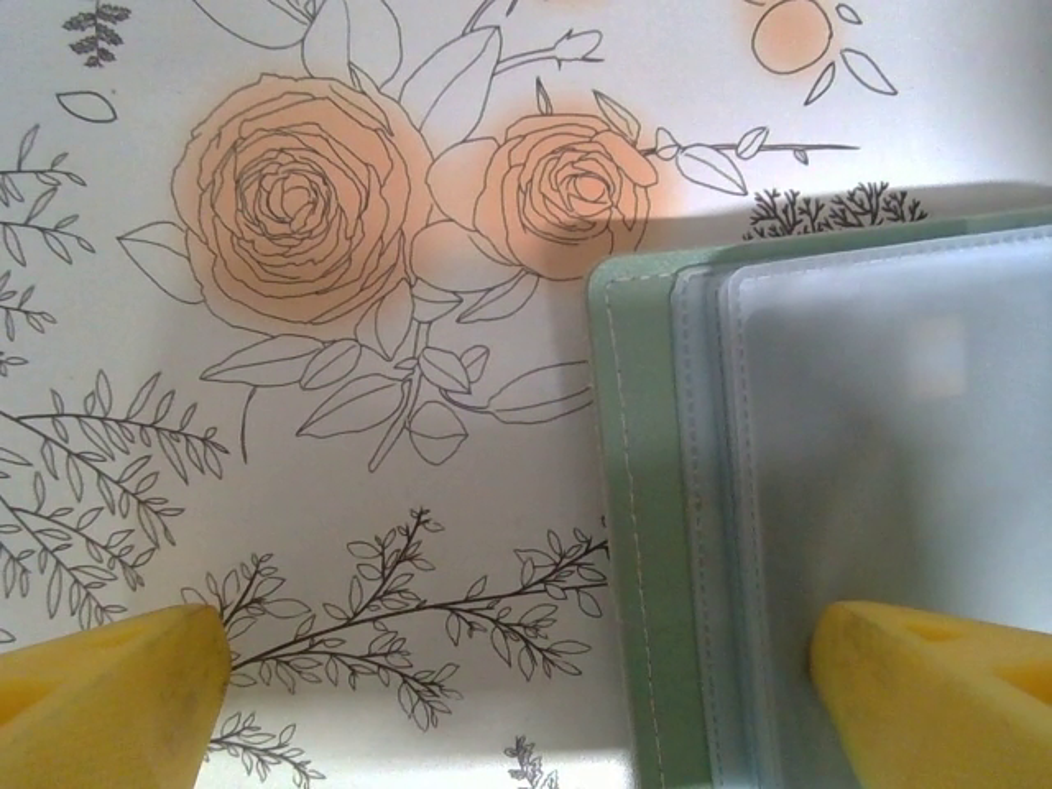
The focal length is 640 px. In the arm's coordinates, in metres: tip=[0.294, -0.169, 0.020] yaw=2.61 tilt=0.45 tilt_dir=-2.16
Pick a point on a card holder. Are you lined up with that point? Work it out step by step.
Card holder: pixel (638, 493)
Where the gripper would land: (542, 611)
Gap right in the picture ≈ 0.013 m
Gap up in the picture ≈ 0.021 m
Picture right, in the arm's axes = (cos(yaw), sin(yaw)) = (cos(2.61), sin(2.61)) = (-0.862, 0.507)
Picture up, in the arm's axes = (-sin(yaw), cos(yaw)) = (-0.507, -0.862)
Move = gap right × picture right + gap up × picture up = 0.013 × (-0.862, 0.507) + 0.021 × (-0.507, -0.862) = (-0.022, -0.012) m
Goal = tip + move = (0.294, -0.169) + (-0.022, -0.012) = (0.272, -0.181) m
Length of the move = √((-0.022)² + (-0.012)²) = 0.025 m
Lined up (within 0.02 m)? 0.025 ≥ 0.02, so no
